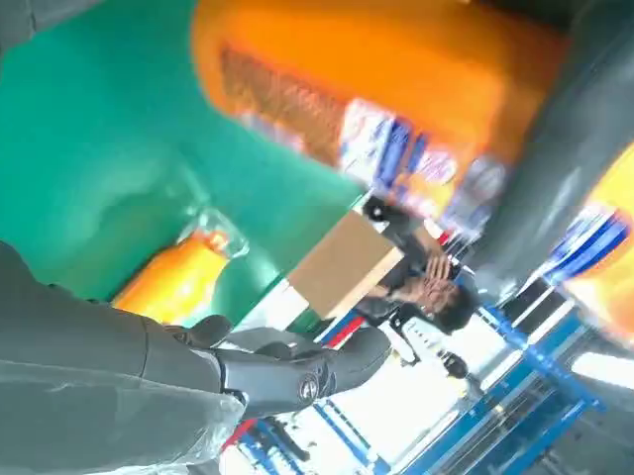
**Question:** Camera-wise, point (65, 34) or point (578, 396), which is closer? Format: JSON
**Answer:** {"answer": "point (65, 34)"}

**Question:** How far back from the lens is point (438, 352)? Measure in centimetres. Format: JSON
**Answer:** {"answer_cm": 362.7}

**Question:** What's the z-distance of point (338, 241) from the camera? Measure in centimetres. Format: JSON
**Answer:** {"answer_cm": 90.2}

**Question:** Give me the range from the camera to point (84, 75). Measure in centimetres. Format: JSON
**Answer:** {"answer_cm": 22.3}

